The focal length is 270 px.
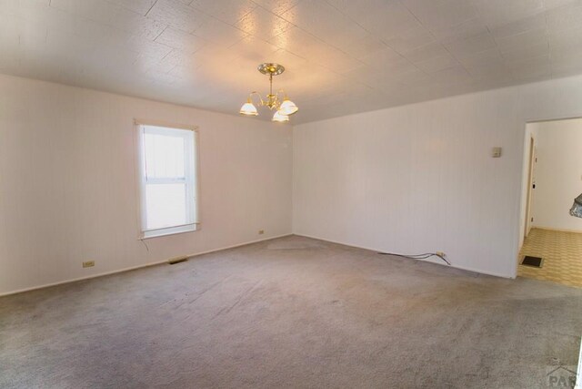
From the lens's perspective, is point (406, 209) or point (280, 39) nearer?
point (280, 39)

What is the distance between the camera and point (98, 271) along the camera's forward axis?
3750 millimetres

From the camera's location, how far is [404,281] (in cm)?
357

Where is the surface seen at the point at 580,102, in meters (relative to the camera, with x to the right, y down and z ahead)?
(3.36, -1.07, 3.13)

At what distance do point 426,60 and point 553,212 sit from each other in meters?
6.57

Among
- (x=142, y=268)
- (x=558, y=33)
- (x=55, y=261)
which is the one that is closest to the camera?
(x=558, y=33)

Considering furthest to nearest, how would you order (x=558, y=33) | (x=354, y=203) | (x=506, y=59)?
1. (x=354, y=203)
2. (x=506, y=59)
3. (x=558, y=33)

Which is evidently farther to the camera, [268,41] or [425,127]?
[425,127]

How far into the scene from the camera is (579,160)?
20.4ft

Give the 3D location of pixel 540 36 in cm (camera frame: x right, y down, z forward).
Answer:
(204, -129, 221)

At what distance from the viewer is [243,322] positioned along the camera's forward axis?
101 inches

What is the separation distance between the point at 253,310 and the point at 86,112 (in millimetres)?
3358

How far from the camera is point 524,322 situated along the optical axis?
254 cm

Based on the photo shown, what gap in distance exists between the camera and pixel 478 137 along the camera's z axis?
12.6 ft

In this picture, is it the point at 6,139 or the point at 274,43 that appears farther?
the point at 6,139

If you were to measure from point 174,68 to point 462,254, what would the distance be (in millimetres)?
4581

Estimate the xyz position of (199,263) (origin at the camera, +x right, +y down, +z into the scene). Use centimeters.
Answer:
(-144, 109, 425)

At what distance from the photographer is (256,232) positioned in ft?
18.6

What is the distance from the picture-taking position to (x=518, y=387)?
1.77 m

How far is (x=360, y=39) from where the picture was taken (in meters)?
2.27

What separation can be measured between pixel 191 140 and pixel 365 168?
10.4ft

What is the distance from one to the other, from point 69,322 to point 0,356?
1.68ft

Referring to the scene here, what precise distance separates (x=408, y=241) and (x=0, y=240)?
18.2 feet
